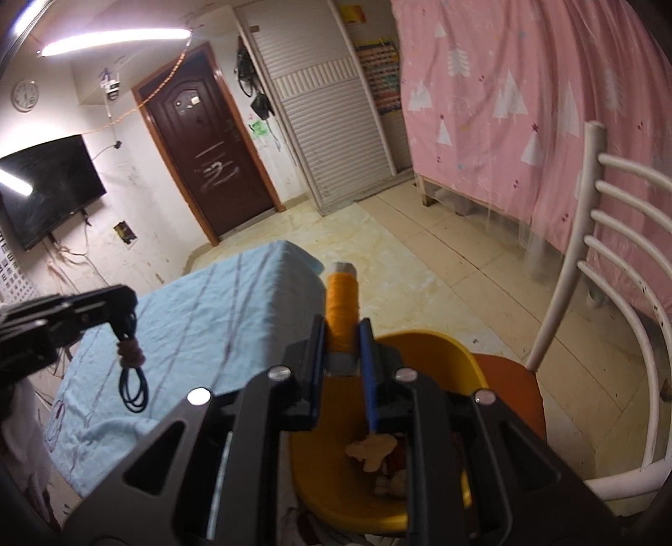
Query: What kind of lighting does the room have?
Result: Bright white artificial light from overhead
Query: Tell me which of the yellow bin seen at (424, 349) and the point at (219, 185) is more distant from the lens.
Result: the point at (219, 185)
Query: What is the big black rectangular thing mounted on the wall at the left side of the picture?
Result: A flat-screen TV
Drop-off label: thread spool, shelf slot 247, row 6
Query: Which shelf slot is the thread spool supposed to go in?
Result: The thread spool should go in shelf slot 247.
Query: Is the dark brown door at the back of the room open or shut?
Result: The dark brown door is shut.
